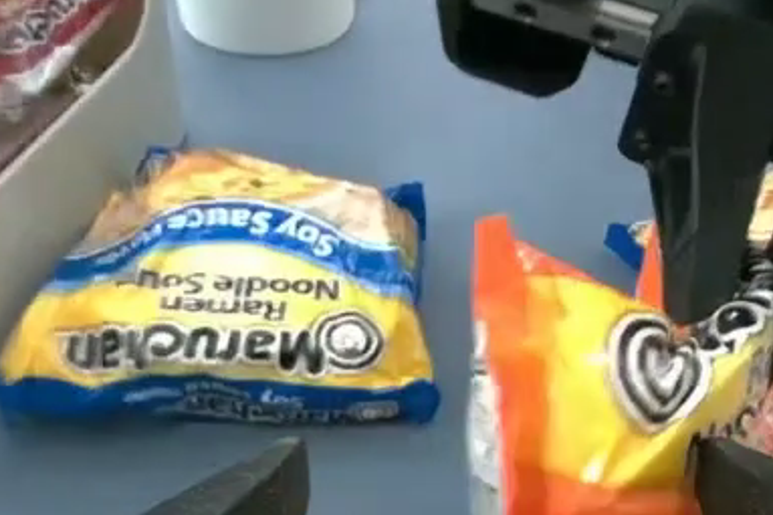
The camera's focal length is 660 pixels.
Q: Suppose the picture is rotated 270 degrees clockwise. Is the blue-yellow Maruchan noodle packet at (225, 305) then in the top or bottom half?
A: Bottom.
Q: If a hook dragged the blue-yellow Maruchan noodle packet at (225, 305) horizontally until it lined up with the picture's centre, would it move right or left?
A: Right.
